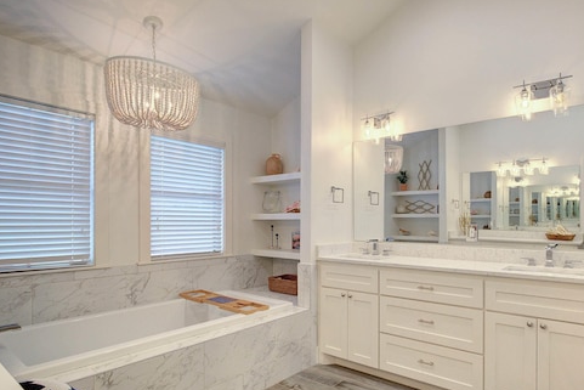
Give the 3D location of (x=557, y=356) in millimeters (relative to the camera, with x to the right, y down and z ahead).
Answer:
(1494, 906, 1897)

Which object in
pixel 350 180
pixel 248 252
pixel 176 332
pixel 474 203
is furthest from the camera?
pixel 248 252

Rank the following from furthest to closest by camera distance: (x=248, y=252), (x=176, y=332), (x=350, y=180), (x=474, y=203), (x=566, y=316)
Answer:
1. (x=248, y=252)
2. (x=350, y=180)
3. (x=474, y=203)
4. (x=176, y=332)
5. (x=566, y=316)

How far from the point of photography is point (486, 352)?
2.17 meters

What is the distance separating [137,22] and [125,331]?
92.9 inches

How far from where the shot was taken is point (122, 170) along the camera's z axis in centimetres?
325

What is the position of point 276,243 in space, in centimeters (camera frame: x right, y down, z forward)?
(-17, 58, 431)

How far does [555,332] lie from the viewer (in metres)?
1.91

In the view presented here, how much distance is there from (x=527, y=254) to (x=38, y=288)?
3542mm

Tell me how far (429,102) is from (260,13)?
5.05 feet

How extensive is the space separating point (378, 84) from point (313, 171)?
1.08 metres

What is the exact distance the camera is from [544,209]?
2430 millimetres

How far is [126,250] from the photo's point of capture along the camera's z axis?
3.23m

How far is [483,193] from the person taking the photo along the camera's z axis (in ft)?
8.96

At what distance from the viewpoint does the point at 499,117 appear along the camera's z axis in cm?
267

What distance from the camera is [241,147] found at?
4146 millimetres

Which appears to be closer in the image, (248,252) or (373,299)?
(373,299)

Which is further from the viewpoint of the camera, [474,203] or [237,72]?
[237,72]

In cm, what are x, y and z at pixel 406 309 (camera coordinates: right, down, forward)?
(83, 83, 256)

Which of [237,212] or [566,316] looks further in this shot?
[237,212]

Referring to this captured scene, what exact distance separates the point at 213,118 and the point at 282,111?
0.83 m

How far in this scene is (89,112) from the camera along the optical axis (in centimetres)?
311

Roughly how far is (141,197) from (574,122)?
3374mm
